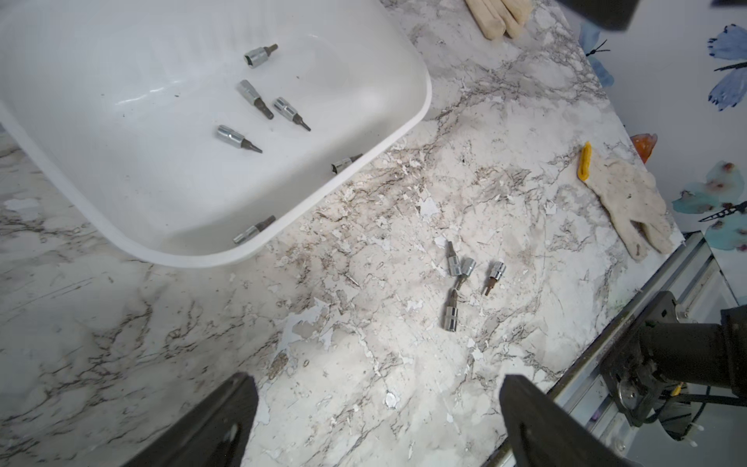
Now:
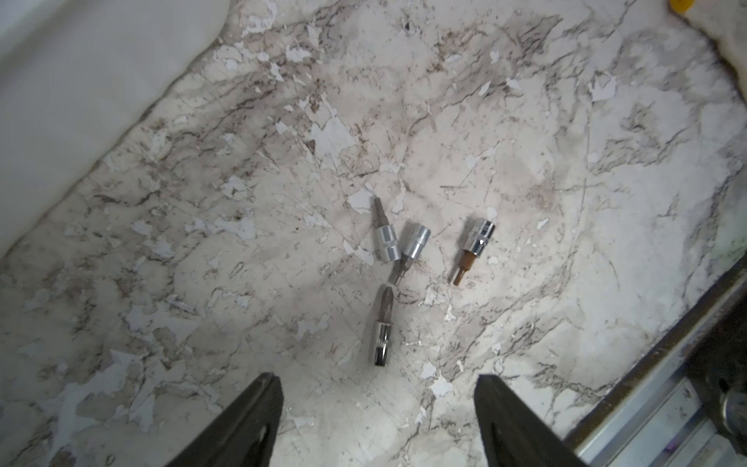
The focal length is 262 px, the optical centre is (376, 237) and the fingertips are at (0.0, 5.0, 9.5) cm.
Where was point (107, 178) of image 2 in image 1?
[324, 204]
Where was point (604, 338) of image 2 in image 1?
[558, 342]
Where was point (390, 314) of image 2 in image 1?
[456, 304]
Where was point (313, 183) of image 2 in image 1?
[418, 228]
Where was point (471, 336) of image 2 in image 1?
[492, 327]
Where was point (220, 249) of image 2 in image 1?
[372, 253]
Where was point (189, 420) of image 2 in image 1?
[349, 347]
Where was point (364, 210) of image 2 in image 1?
[441, 247]
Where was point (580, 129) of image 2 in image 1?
[541, 226]
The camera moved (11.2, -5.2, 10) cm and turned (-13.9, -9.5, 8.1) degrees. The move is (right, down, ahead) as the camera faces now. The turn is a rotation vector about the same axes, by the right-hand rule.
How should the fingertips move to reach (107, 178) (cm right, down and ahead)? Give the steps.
Same point in image 1: (324, 204)
Lens distortion: small
With the camera's turn undone = (324, 204) rotated by (13.9, 9.5, -8.1) degrees = (358, 143)
Parallax in x = 358 − 107 = 251 px
Pixels from centre = 358 − 376 = -18 px
Depth = (focal length × move right − pixels from centre × move ahead) ÷ parallax = (262 × 11.2 − (-18) × 10) ÷ 251 = (2934.4 − (-180)) ÷ 251 = 3114.4 ÷ 251 = 12.4 cm
Right of the camera = (x − centre x) × depth ÷ focal length = (107 − 376) × 12.4 ÷ 262 = -12.7 cm
Down from the camera = (y − centre y) × depth ÷ focal length = (178 − 237) × 12.4 ÷ 262 = -2.8 cm
From the fingertips = (right, down, depth) − fingertips = (-12.7, -2.8, 12.4) − (0.0, 5.0, 9.5) = (-12.7, -7.8, 2.9) cm
Between the fingers? no
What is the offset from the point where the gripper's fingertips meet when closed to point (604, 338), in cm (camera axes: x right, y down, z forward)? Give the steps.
Same point in image 1: (558, 342)
Lens distortion: small
With the camera's turn undone = (558, 342) rotated by (13.9, 9.5, -8.1) degrees = (628, 252)
Parallax in y = 252 − 338 = -86 px
Pixels from centre = 252 − 237 = 15 px
Depth = (focal length × move down − pixels from centre × move ahead) ÷ parallax = (262 × (-5.2) − 15 × 10) ÷ (-86) = (-1362.4 − 150) ÷ (-86) = -1512.4 ÷ (-86) = 17.6 cm
Right of the camera ≈ 15.3 cm
Down from the camera ≈ 6.3 cm
From the fingertips = (right, down, depth) − fingertips = (15.3, 6.3, 17.6) − (0.0, 5.0, 9.5) = (15.3, 1.3, 8.1) cm
Between the fingers? no
